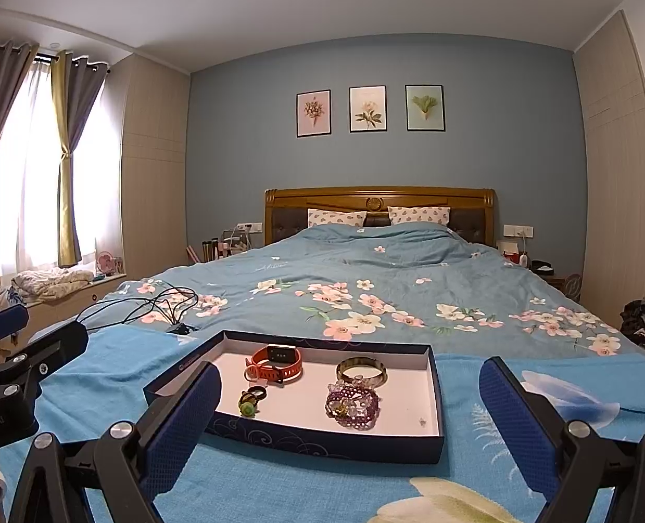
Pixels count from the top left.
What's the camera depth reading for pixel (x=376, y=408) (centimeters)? 29.4 cm
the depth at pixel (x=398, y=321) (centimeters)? 74.8 cm
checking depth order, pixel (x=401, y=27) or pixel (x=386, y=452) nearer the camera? pixel (x=386, y=452)
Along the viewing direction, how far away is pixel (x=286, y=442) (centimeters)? 24.2 cm
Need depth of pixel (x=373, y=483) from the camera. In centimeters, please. 20.2 cm
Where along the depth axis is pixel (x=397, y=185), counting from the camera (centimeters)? 234.7 cm
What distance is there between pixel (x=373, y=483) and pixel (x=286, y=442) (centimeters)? 8.3 cm
